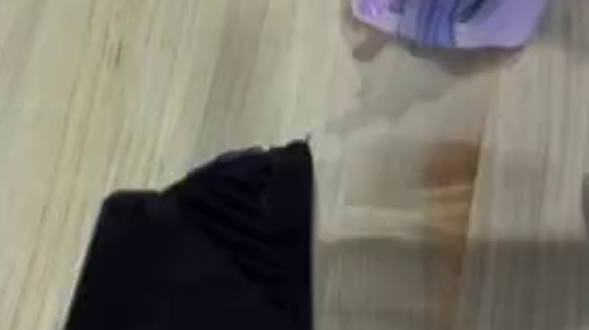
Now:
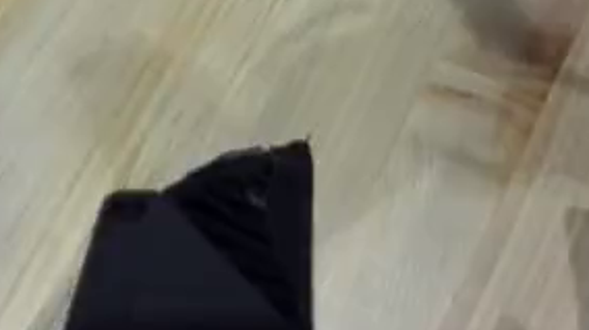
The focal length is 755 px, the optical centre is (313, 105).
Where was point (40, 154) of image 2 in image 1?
out of view
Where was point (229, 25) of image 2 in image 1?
hidden
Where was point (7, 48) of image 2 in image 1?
out of view
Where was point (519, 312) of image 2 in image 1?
out of view
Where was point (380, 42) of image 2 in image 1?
hidden
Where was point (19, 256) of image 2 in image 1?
out of view
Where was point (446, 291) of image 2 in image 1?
out of view
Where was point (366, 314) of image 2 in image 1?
out of view
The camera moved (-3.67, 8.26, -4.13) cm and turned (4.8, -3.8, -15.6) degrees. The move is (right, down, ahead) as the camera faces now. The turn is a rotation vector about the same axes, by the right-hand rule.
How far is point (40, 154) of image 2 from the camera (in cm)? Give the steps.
Same point in image 1: out of view, so can't triangulate
Estimated depth ≈ 31.3 cm
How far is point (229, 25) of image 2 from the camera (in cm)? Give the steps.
Same point in image 1: hidden, so can't triangulate
Estimated depth ≈ 32.8 cm
